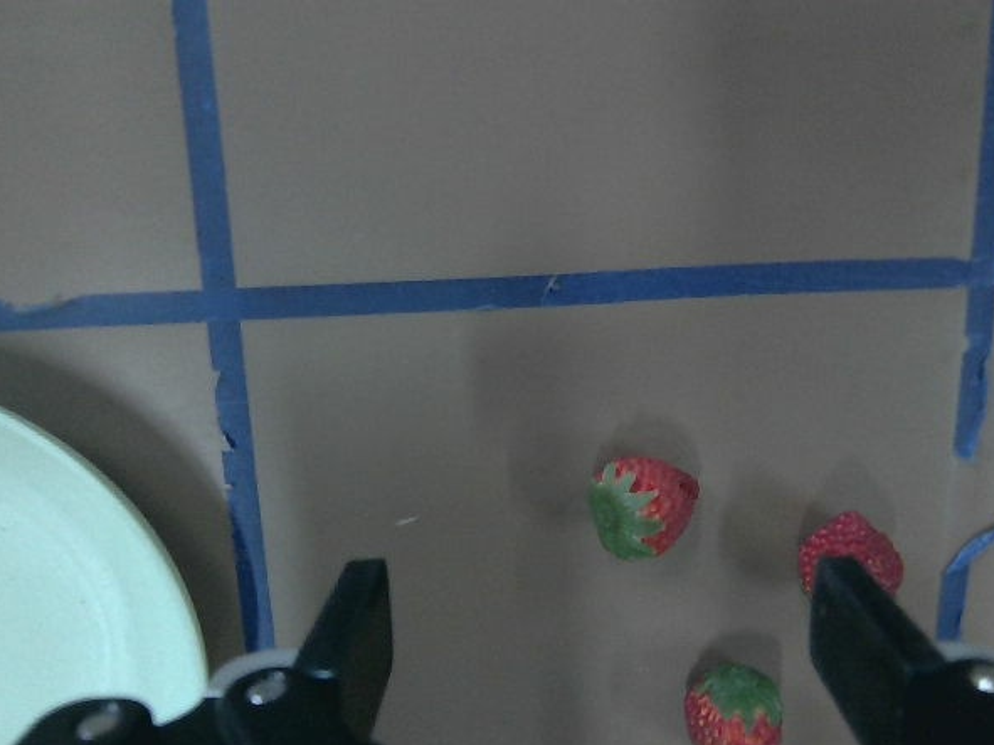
Along the gripper's forward direction, how far do the fingertips have left to the plate @ <95, 621>?
About 7.7 cm.
How far above or below the gripper's pointing line does the plate @ <95, 621> sit in the in-hand camera?
Down: 4.9 cm.
State whether the plate @ <95, 621> appears left or right of the gripper.
Left.
Sideways, where's the strawberry @ <643, 500> compared to the fingertips?
Right: 1.6 cm.
How far must you still advance to be level with the strawberry @ <643, 500>?
About 7.3 cm.
